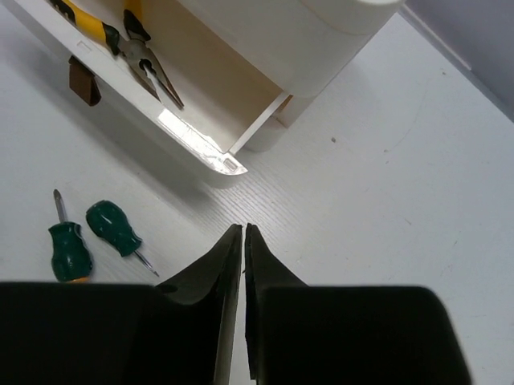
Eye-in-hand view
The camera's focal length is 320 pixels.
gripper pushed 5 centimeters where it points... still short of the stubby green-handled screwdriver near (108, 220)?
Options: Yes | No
Yes
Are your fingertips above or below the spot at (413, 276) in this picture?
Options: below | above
above
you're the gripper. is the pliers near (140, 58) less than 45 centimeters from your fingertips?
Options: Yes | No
Yes
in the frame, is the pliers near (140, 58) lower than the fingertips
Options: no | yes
no
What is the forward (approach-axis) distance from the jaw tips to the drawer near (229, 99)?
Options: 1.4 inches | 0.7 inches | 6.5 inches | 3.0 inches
6.5 inches
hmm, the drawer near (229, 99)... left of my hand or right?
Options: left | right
left
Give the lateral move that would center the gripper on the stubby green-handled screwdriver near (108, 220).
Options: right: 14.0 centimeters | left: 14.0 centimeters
left: 14.0 centimeters
